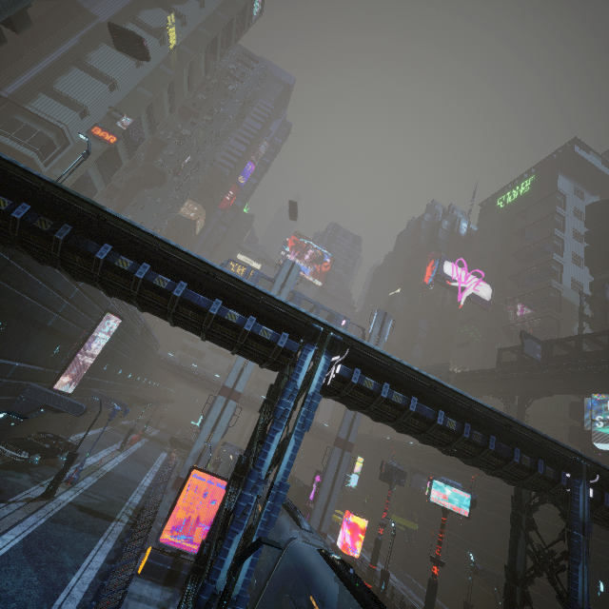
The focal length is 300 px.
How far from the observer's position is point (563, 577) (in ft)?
74.2

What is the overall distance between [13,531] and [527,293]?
71196mm

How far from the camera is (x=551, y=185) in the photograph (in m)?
64.8

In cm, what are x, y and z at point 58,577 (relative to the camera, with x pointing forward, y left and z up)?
(1202, 971, -1076)

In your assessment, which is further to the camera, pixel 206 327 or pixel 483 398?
pixel 483 398

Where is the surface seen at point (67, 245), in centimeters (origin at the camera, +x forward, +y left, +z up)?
(1008, 786, 194)

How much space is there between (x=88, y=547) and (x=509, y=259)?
77.8 meters

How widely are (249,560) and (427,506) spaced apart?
1417 inches

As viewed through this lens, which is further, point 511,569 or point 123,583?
point 511,569

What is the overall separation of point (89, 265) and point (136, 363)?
3597 centimetres

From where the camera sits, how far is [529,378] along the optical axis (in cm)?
3328

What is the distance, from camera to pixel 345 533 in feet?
135

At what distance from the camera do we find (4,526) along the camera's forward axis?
13500 mm

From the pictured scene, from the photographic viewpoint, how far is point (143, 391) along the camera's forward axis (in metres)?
55.5

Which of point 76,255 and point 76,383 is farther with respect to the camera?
point 76,383

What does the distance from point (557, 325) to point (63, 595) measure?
6578 cm

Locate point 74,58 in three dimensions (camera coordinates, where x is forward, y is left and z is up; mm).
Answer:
(39781, 30022, 32136)

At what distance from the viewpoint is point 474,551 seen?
29.0 meters

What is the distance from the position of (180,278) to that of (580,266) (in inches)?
2926

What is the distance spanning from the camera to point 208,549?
1033 cm

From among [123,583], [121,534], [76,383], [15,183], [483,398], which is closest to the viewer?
[15,183]

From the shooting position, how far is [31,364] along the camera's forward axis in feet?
62.2

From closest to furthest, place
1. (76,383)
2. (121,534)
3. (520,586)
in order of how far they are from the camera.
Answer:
(520,586), (121,534), (76,383)
